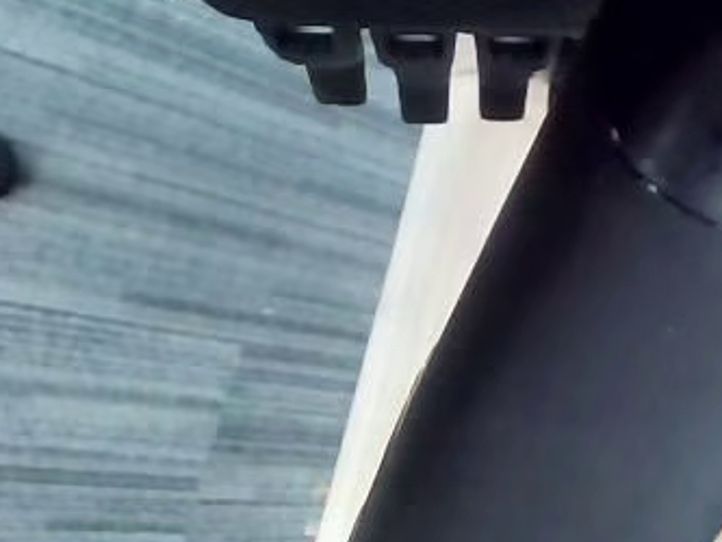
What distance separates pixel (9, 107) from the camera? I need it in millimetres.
569 millimetres
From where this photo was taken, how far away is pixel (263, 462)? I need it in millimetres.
652 millimetres
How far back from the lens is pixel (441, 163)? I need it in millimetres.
651 millimetres
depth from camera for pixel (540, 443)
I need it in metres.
0.051 metres
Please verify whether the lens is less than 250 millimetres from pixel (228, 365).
no
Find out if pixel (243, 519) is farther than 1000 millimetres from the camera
no
